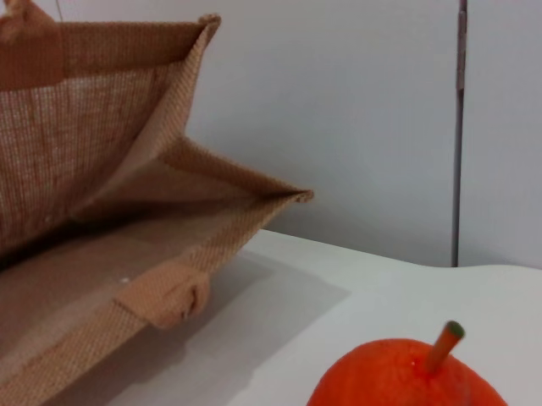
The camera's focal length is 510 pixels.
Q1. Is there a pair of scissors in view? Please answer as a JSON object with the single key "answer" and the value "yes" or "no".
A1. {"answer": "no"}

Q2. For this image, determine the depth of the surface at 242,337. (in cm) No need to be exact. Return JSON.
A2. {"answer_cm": 28}

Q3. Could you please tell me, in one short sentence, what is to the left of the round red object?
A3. An open brown bag made of woven fabric is to the left of the round red object.

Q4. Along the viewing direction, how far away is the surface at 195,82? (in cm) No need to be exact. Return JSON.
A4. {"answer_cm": 24}

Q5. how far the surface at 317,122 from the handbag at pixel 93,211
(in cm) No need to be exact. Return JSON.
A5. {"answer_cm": 17}

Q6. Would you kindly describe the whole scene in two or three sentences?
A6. An open brown woven bag lies on a white surface at the left, with its opening facing right. A round, bright red, fruit-like object with a stem is partly visible at the bottom of the photo. Behind them are plain pale grey panels with a dark vertical gap between them.

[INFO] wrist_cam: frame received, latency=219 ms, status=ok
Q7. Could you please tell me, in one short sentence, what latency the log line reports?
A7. The log line reports a latency of 219 ms.

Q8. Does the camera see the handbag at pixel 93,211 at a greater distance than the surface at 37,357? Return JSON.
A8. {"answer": true}

